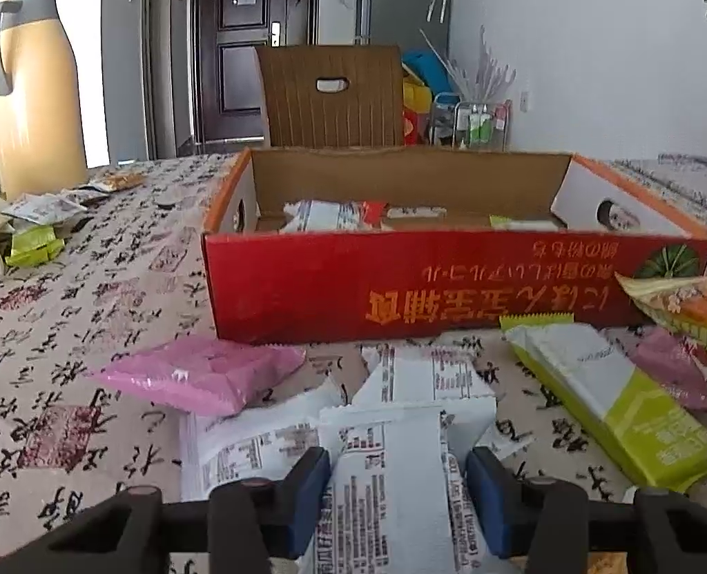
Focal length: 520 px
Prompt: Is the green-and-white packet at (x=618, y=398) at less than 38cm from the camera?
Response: yes

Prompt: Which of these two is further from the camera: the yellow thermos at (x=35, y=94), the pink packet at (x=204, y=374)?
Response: yellow thermos

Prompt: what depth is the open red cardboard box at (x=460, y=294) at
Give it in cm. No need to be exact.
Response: 29

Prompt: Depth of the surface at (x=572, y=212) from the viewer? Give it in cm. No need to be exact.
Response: 47

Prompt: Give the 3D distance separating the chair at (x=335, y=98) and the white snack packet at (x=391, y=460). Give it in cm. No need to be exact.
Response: 126

